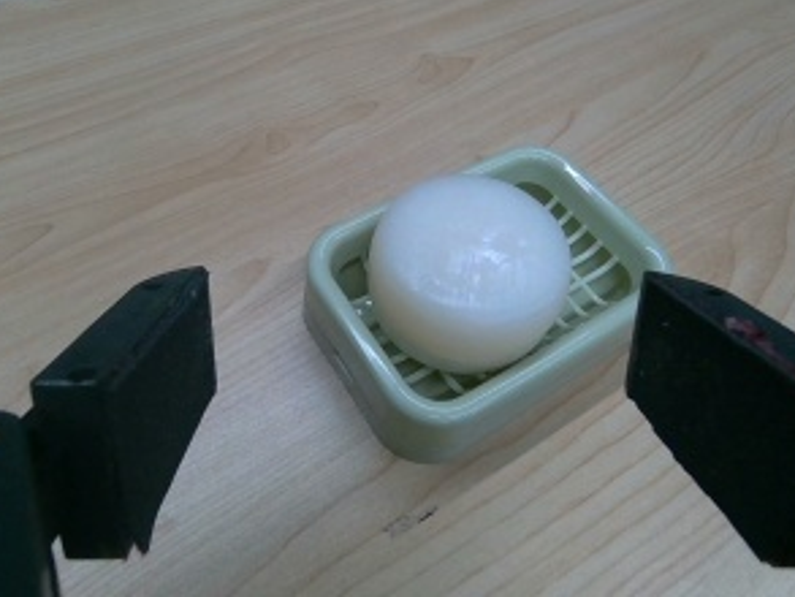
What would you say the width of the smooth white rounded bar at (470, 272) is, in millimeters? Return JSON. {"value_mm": 63}
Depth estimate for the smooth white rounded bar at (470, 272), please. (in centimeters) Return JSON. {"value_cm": 18.1}
